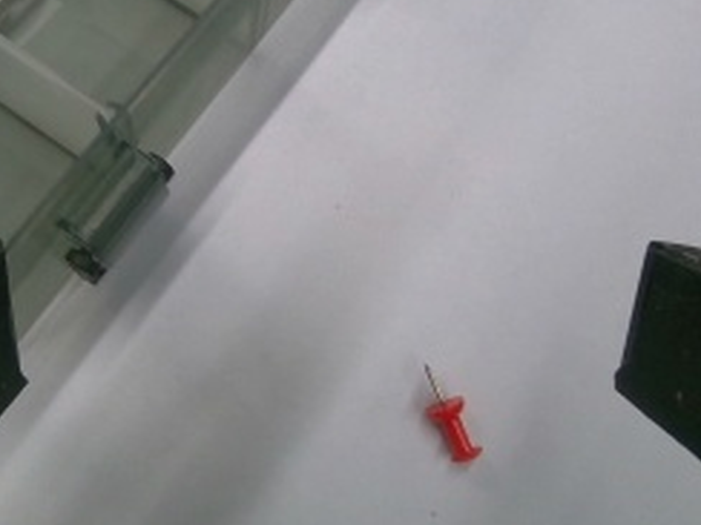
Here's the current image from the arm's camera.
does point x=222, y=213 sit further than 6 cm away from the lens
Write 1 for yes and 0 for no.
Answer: 1
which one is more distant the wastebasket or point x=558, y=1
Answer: I don't see any wastebasket in this image.
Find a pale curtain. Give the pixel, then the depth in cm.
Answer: I can't answer that: there isn't a pale curtain in the photo.
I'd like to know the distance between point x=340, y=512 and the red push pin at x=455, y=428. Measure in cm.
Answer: Roughly 3.2 cm.
